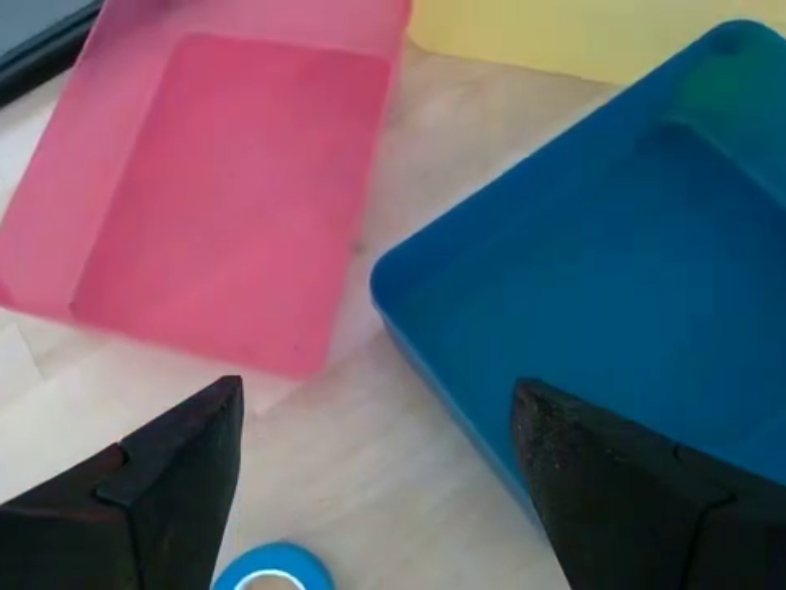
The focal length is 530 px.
Hey, is the blue tray at (626,277) within 0.1m of your fingertips right now? No.
Give the horizontal offset in the image from the fingertips to the translucent yellow tray at (598,40). 0.156m to the right.
How much more must the gripper move forward for its fingers to be level with the translucent yellow tray at (598,40)? 0.259m.
on the wrist cam picture how far up or down is the translucent yellow tray at (598,40) from where the fingers aim 0.095m up.
